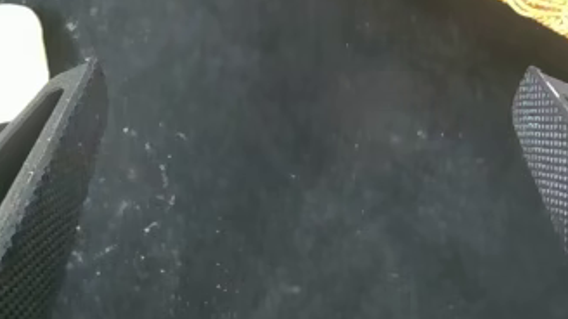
**Question:** The spot at [75, 11] to the spot at [404, 169], how far in mm? Just the number.
**Answer:** 194

**Question:** Along the viewing direction, how far away is the spot at [397, 21] in mm? Just the number.
**Answer:** 279

**Question:** Estimate how far the spot at [459, 300] lies from the spot at [397, 21] in the physical scene. Give it in mm. Just the number.
**Answer:** 138

**Question:** the spot at [75, 11] further than 100 mm from cam
Answer yes or no.
**Answer:** Yes.

**Question:** Compute the depth of the spot at [402, 198] in camera coordinates. Give it in mm. Just the number.
**Answer:** 278

**Question:** So how far away from us is the spot at [423, 295] in this picture in mm? Just the number.
**Answer:** 277

**Question:** Checking: how far is the spot at [255, 234] from my camera right now in mm? Just the number.
**Answer:** 287

**Question:** Give the depth of the spot at [404, 169] relative to the camera. Give it in mm. Just the number.
**Answer:** 278

